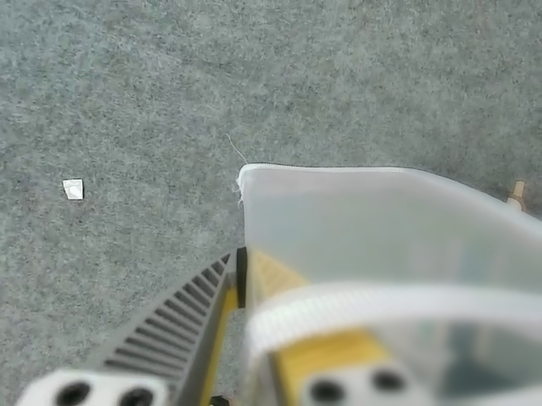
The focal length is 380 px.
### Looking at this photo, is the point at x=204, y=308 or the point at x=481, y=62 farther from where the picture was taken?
point at x=481, y=62

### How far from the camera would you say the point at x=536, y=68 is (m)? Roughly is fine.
0.27

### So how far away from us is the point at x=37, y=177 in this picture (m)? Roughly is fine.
0.27

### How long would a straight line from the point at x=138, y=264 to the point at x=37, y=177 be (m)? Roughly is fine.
0.09

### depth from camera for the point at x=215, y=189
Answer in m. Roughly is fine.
0.27

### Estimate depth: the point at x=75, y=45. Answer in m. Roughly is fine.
0.26

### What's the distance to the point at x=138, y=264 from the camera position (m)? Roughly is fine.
0.27

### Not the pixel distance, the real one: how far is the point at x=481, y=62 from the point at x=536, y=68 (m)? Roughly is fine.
0.04

